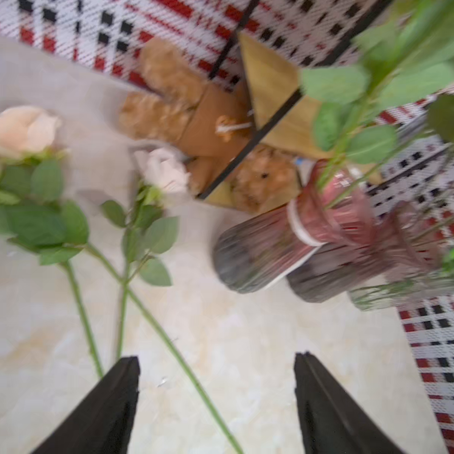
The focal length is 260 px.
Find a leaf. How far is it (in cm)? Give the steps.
Location: (160, 237)
Edge pixels: (144, 235), (177, 235)
Apparent size = 177 - 144 = 33 px
True size: about 4.6 cm
Distance from the camera = focal length * true size / apparent size = 260 * 4.6 / 33 = 36.2 cm
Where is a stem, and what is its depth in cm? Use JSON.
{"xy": [92, 249], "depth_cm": 32.7}
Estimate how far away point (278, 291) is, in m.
0.464
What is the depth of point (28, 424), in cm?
23.9
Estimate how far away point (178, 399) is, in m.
0.313
